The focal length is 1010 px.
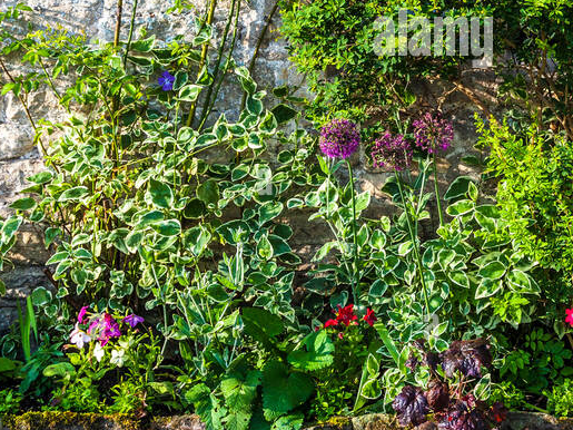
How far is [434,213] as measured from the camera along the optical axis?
4446 mm

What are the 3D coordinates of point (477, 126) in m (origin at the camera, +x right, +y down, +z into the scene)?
(0.84, -0.38, 4.39)

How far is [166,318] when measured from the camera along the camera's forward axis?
171 inches

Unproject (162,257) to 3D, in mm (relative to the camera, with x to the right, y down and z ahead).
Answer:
(-490, 165, 4279)

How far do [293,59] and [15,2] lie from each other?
140 centimetres

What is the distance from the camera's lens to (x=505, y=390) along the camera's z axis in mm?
3695

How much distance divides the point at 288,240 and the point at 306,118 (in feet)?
1.79

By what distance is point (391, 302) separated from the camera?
4.04 meters

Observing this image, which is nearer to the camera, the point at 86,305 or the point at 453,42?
the point at 453,42

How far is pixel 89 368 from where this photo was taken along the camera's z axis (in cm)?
417

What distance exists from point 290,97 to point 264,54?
0.27 meters

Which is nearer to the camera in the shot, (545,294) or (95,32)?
(545,294)

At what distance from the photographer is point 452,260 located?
389cm

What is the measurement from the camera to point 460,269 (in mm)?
3898

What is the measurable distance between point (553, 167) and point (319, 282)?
1.16 meters

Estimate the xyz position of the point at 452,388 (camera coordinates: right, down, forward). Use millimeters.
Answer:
(576, 595, 3551)

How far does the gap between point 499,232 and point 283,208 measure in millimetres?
1080

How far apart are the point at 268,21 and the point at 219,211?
882 millimetres

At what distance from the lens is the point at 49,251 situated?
190 inches

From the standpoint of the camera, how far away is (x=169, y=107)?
15.3ft
